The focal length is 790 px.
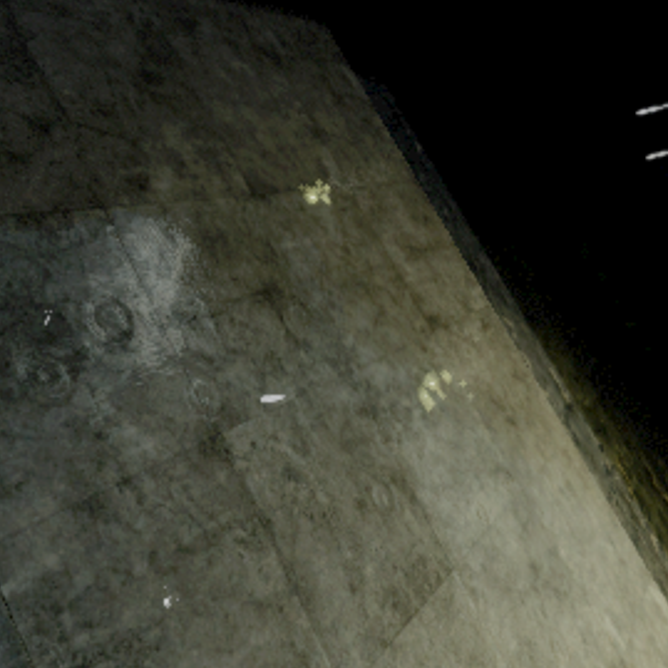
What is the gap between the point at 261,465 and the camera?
3905 millimetres

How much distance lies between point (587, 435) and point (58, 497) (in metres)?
6.96

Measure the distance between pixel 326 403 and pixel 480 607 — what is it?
1456 mm

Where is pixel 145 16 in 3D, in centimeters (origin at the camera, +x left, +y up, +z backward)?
(124, 208, -493)

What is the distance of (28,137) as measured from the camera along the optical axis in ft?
12.1

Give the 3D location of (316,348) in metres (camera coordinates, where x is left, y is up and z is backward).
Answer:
(0.12, -0.06, -4.68)

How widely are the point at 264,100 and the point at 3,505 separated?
3.65m

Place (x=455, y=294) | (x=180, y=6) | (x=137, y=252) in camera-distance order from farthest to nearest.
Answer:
(x=455, y=294)
(x=180, y=6)
(x=137, y=252)

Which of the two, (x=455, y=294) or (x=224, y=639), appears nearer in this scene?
(x=224, y=639)

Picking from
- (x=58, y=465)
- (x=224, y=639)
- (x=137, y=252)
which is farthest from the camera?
(x=137, y=252)

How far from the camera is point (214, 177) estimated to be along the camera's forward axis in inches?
185

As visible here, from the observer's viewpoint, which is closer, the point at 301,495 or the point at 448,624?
the point at 301,495

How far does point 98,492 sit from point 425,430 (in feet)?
8.25

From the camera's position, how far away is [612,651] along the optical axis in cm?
565

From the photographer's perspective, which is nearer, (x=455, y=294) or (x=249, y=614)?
(x=249, y=614)

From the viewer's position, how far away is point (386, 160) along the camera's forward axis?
671 centimetres

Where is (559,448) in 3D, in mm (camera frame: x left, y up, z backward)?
(-1778, -873, -6572)

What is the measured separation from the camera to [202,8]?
5.54 metres

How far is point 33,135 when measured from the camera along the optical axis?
3.71 meters

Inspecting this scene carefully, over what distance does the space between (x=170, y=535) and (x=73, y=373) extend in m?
0.77

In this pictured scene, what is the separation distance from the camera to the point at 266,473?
391 cm

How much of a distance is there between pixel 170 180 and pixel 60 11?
116 centimetres

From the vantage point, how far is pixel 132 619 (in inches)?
119
